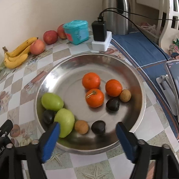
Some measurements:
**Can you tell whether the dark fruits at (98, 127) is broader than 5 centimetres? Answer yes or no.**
no

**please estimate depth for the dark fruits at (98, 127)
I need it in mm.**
Close to 156 millimetres.

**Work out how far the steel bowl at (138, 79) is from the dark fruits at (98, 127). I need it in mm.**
Estimated: 123 millimetres.

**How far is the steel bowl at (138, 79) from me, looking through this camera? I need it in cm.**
It's about 16.9 centimetres away.

